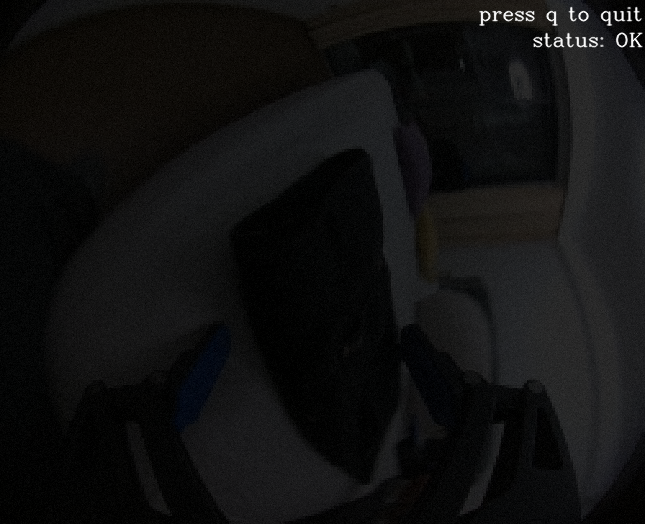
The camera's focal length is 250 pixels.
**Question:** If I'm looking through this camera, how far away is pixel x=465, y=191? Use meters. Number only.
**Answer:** 2.82

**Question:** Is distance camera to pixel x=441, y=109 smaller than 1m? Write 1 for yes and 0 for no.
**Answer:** 0

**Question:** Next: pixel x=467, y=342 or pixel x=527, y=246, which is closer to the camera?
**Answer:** pixel x=467, y=342

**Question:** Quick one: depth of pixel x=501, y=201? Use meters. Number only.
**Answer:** 2.61

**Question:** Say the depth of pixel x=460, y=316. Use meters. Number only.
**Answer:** 1.04

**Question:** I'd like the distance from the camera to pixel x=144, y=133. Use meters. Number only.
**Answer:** 0.63

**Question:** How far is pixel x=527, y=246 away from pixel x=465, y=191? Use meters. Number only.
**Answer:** 1.54

